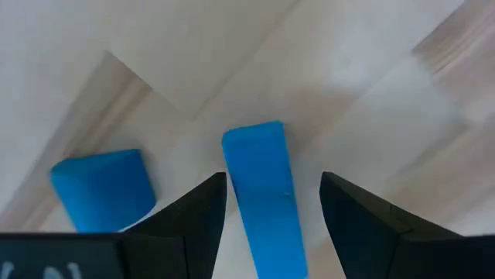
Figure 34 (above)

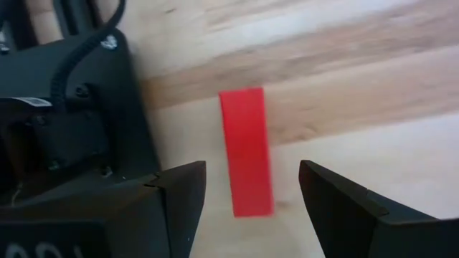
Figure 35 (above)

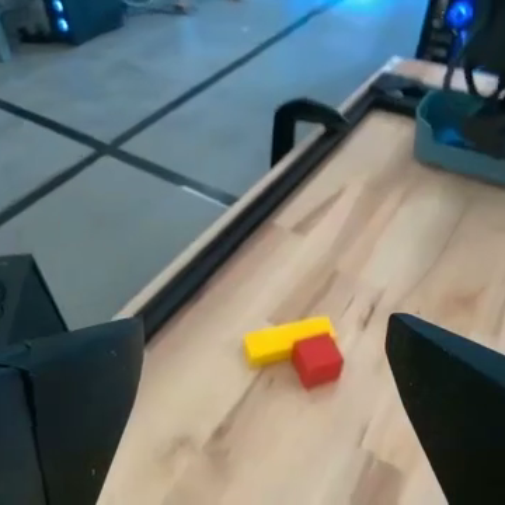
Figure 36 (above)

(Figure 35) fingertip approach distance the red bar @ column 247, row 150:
5.2 cm
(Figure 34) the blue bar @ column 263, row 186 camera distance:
10.2 cm
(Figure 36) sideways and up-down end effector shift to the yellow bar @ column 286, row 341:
right: 4.3 cm and down: 13.8 cm
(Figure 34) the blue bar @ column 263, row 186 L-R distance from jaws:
left: 0.5 cm
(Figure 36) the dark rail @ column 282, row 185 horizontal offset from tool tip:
right: 5.9 cm
